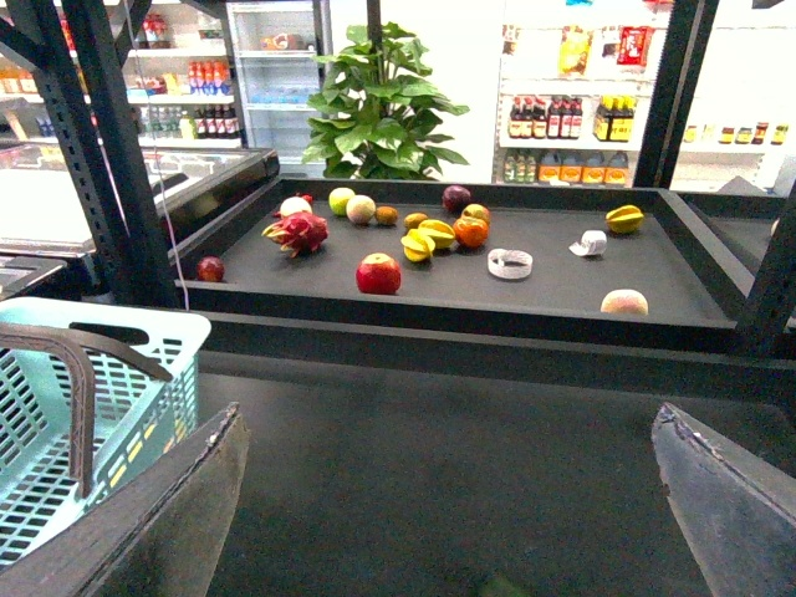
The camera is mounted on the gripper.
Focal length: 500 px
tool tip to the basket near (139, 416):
44.4 centimetres
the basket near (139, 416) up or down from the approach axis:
down
